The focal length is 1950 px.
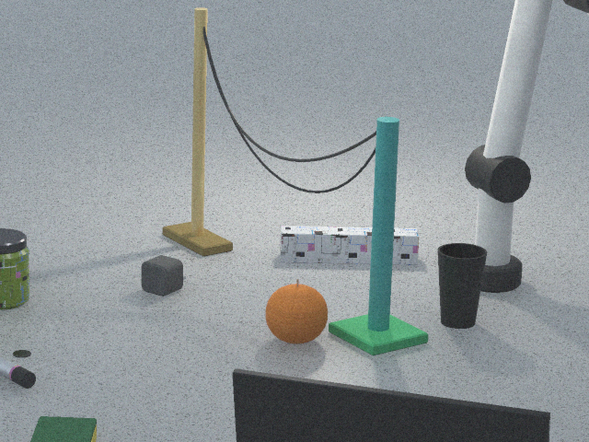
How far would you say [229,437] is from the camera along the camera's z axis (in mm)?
2263

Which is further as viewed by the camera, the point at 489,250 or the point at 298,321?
the point at 489,250

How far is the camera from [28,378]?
2377 mm

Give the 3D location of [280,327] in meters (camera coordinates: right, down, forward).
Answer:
(-0.018, 0.137, 2.518)

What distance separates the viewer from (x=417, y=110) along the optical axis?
3.714 m

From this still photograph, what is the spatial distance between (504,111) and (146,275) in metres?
0.545

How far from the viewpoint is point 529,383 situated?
2.446 meters

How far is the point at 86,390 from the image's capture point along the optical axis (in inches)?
93.73

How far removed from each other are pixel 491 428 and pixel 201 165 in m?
1.089

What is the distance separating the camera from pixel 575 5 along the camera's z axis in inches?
107.16

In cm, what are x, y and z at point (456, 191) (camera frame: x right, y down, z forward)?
(26.6, -4.9, 322.4)

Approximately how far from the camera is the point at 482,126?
3.620 m

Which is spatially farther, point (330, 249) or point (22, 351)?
point (330, 249)

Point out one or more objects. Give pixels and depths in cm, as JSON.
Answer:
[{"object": "cup", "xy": [460, 283], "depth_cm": 259.4}, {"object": "plug", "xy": [162, 275], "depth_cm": 269.2}]

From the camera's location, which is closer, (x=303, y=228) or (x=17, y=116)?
(x=303, y=228)

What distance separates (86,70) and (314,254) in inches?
48.33

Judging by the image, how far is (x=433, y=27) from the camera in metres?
4.434

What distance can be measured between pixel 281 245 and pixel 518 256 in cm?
36.1
